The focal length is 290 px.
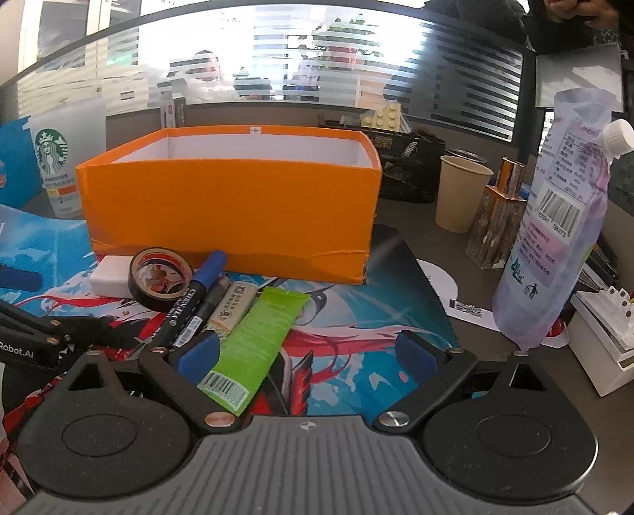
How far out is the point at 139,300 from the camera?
0.200 meters

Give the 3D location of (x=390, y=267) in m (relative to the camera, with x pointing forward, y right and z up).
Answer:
(0.288, 0.085, -0.004)

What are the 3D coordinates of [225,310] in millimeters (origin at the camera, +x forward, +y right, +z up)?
(211, -59, -35)

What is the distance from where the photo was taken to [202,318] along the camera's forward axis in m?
0.199

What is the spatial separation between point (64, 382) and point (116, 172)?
0.723 feet

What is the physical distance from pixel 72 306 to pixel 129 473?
25.2 centimetres

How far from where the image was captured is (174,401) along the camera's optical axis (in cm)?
6.1

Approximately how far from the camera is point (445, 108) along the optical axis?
463 millimetres

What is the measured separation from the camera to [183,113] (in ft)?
1.479

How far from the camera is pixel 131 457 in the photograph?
0.039 metres

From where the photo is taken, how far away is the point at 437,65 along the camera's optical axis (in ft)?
1.374

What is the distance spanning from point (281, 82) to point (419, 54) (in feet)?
0.868

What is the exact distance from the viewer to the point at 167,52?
1.430 ft

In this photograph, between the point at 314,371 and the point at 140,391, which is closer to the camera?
the point at 140,391

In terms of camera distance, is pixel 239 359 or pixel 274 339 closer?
pixel 239 359

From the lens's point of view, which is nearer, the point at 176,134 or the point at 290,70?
the point at 176,134

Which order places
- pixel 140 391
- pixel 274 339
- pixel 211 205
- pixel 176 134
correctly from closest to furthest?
pixel 140 391 → pixel 274 339 → pixel 211 205 → pixel 176 134

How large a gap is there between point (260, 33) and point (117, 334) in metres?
0.532

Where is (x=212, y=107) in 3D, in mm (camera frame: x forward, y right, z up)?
(496, -181, 301)

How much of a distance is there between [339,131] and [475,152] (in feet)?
1.054

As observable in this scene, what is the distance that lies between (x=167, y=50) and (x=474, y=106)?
621 millimetres

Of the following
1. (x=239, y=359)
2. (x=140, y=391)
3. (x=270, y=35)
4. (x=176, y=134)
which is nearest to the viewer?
(x=140, y=391)

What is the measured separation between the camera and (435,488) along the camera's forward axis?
0.035 meters
